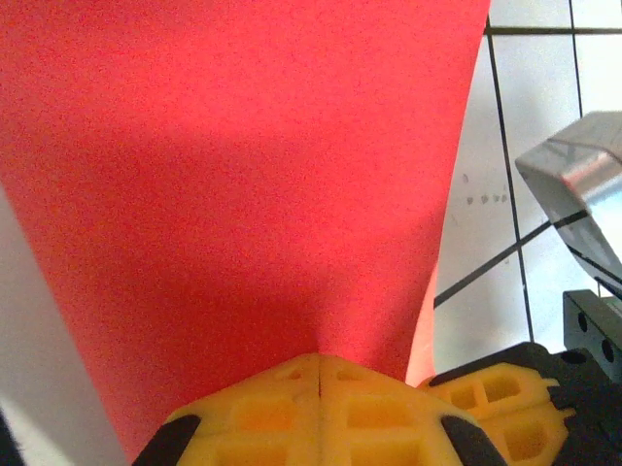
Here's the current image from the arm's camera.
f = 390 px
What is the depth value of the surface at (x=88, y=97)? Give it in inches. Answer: 2.5 in
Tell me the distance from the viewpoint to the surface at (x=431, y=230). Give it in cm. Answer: 11.8 cm
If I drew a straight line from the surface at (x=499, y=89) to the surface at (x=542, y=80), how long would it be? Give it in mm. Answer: 49 mm
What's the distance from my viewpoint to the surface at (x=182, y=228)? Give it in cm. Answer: 7.3 cm
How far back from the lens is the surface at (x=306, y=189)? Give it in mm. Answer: 86 mm
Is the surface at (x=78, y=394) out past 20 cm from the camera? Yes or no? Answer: no
